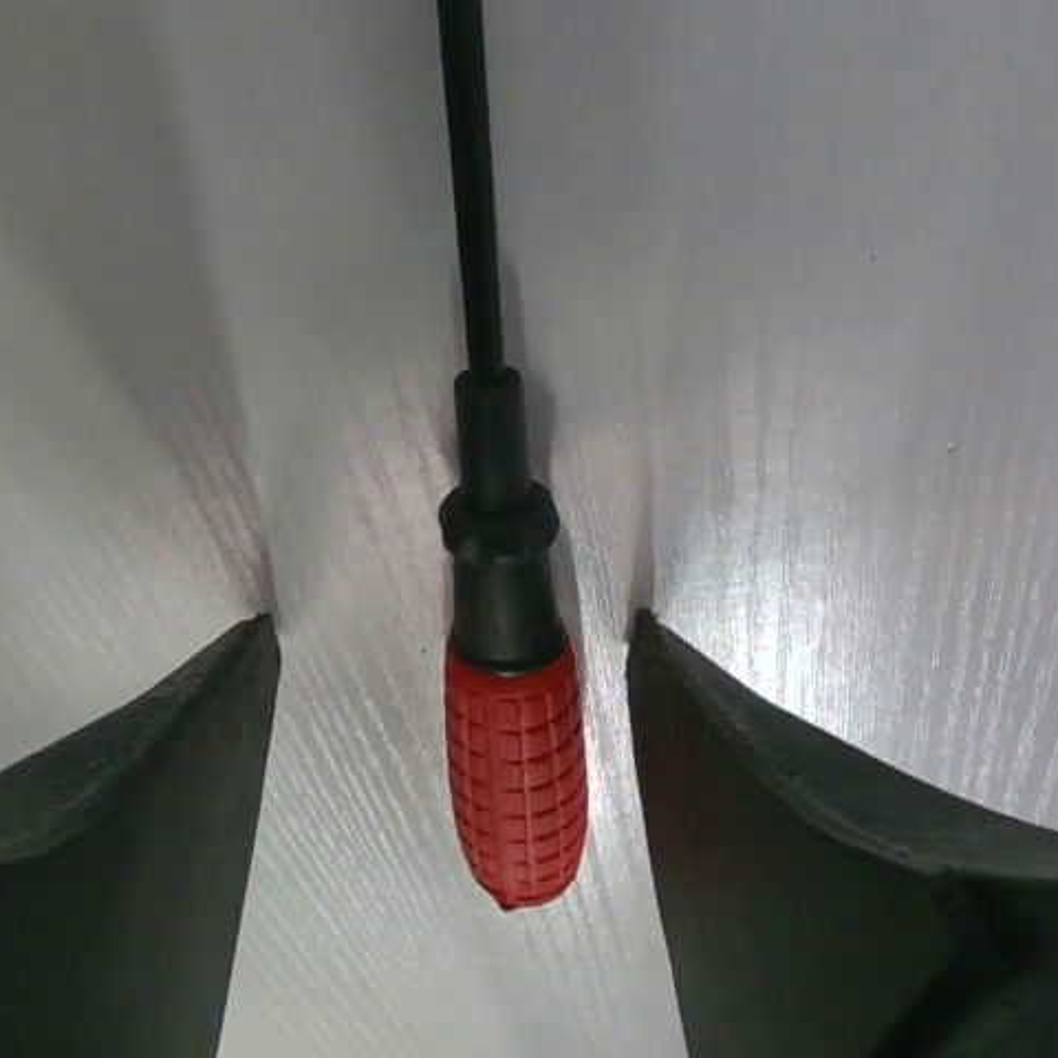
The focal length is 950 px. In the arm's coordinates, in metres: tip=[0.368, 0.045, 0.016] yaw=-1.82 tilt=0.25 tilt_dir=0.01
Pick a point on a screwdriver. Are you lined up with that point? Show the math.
Screwdriver: at (516, 772)
Going straight down, the gripper lands at: (451, 637)
Error right in the picture: about 0.011 m
Error up in the picture: about -0.011 m
Picture right, in the arm's axes = (cos(yaw), sin(yaw)) = (cos(-1.82), sin(-1.82)) = (-0.247, -0.969)
Picture up, in the arm's axes = (-sin(yaw), cos(yaw)) = (0.969, -0.247)
Move = error right * picture right + error up * picture up = 0.011 * (-0.247, -0.969) + (-0.011) * (0.969, -0.247) = (-0.013, -0.008) m
Goal = tip + move = (0.368, 0.045) + (-0.013, -0.008) = (0.355, 0.037) m
Distance to move = sqrt((-0.013)^2 + (-0.008)^2) = 0.015 m
Lined up (within 0.02 m)? 0.015 < 0.02, so yes
